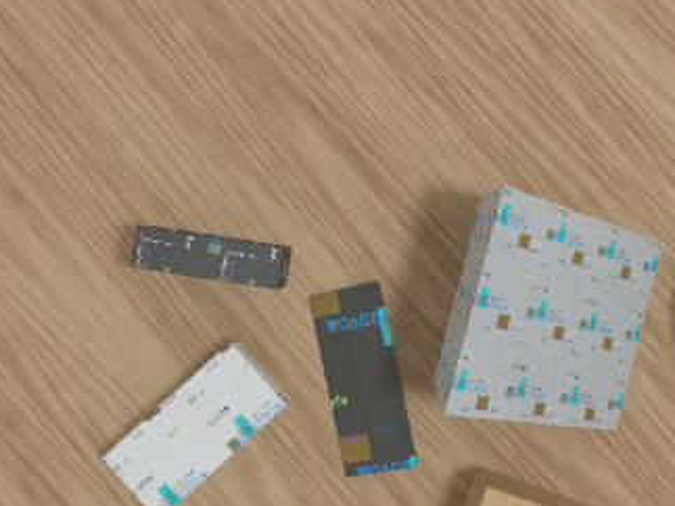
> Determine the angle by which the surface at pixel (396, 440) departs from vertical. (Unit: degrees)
70
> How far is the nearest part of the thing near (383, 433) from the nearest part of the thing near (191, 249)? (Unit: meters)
0.017
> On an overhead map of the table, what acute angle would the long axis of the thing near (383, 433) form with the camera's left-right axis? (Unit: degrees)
78
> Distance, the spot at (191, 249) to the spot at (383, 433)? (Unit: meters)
0.191
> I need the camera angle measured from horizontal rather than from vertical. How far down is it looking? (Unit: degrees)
88
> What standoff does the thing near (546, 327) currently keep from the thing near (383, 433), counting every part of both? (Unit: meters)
0.023
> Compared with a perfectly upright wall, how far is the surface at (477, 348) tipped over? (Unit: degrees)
40
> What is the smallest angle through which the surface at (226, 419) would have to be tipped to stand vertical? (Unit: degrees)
90
